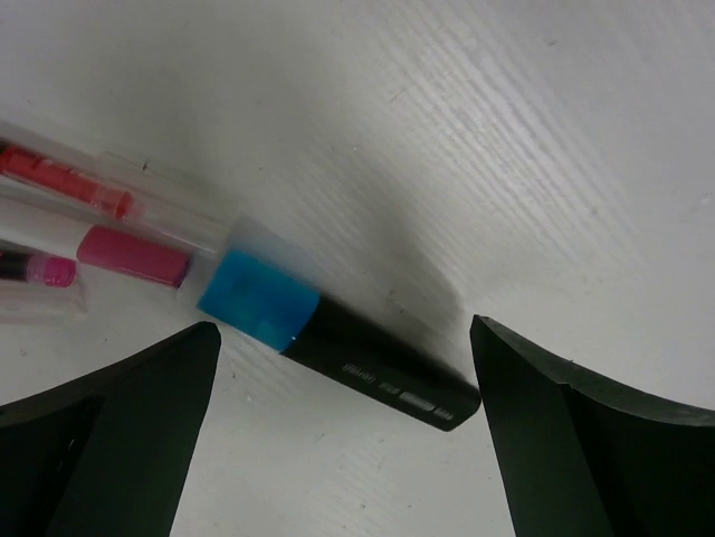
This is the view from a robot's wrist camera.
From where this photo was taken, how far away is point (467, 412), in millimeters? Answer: Maybe 169 millimeters.
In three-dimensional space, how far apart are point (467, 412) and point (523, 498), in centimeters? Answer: Straight line: 6.5 centimeters.
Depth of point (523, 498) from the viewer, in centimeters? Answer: Maybe 10.5 centimeters.
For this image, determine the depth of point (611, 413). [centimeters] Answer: 6.9 centimeters, roughly.
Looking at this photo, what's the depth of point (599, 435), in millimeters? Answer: Estimated at 71 millimeters.
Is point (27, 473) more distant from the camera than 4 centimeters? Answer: yes
